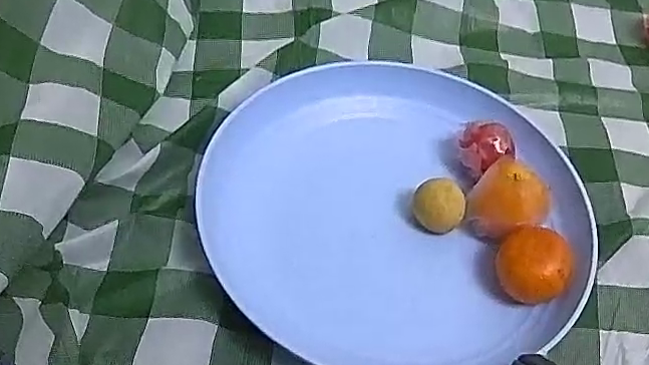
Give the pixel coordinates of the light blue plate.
(321, 213)
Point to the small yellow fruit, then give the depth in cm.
(438, 203), 36 cm
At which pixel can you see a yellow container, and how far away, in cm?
This photo doesn't show any yellow container.
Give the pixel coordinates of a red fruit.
(487, 145)
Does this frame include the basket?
No.
